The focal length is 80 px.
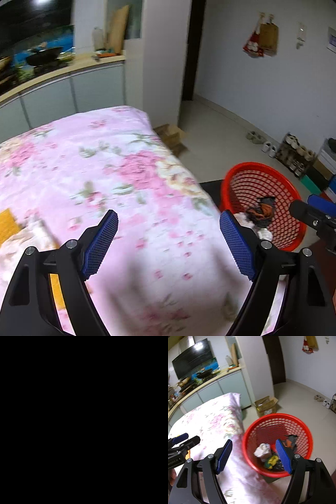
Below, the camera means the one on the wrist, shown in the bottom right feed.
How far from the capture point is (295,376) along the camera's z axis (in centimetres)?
163.6

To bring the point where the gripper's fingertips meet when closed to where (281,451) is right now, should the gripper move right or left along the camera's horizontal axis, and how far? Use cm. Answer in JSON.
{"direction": "right", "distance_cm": 3.3}

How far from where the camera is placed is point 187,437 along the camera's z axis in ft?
0.564

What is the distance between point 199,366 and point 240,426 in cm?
166.6

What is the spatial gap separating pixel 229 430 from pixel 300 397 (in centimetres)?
161.0

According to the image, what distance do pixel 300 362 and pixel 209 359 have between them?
1932 mm

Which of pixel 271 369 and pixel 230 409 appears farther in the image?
pixel 271 369

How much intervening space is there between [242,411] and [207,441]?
4.006 feet

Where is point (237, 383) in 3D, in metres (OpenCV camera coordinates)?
(-0.220, -0.555, 1.123)

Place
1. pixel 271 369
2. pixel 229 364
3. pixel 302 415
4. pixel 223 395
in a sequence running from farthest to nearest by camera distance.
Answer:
pixel 271 369 → pixel 229 364 → pixel 302 415 → pixel 223 395

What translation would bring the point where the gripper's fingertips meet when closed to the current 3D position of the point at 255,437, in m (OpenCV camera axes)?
(0.008, 0.023, 0.144)

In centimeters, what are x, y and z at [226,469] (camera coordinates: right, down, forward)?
(-6.3, 11.7, 15.8)

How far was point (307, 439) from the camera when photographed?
0.189 meters

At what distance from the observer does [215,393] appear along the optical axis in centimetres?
107.3

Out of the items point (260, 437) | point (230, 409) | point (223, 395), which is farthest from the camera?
point (223, 395)

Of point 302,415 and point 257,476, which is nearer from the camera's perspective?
point 257,476

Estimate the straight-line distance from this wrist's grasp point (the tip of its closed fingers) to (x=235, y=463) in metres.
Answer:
0.087

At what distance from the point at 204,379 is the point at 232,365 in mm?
585

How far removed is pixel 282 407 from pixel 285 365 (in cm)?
146.5

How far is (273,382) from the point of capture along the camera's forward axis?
1.950 meters

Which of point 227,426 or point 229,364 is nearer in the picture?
point 227,426

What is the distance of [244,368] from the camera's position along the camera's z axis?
34.07 inches

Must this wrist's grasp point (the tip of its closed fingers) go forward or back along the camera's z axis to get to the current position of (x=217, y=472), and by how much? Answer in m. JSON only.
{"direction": "back", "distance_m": 0.068}

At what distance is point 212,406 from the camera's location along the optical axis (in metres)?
0.419

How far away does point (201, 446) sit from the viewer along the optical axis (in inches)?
9.07

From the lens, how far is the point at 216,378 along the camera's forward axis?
94.6 cm

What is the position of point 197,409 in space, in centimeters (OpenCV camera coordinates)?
(-39.4, -7.8, 46.7)
